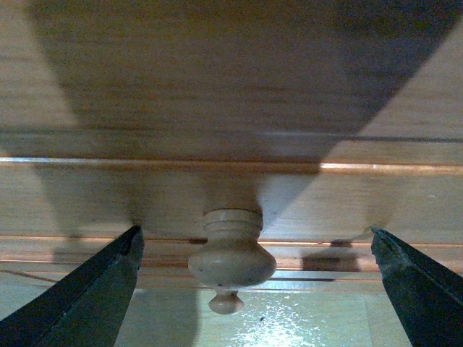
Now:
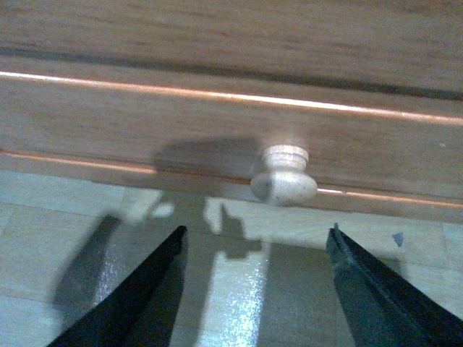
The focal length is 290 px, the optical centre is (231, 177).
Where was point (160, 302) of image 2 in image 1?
on the gripper
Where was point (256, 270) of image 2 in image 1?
out of view
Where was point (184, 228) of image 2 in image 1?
on the gripper
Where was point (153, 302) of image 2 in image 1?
on the gripper
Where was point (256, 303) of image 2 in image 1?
out of view
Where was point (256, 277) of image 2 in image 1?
out of view
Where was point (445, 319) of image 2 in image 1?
on the gripper
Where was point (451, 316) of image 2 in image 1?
on the gripper
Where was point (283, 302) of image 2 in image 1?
out of view
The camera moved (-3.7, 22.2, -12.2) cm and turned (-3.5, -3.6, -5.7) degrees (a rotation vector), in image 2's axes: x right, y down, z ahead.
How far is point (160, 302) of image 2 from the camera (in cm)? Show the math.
Same point in image 1: it moves with the camera, so can't triangulate
Depth by eye: about 7.5 cm
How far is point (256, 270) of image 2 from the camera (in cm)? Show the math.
Same point in image 1: out of view, so can't triangulate
Depth by eye: about 45.3 cm
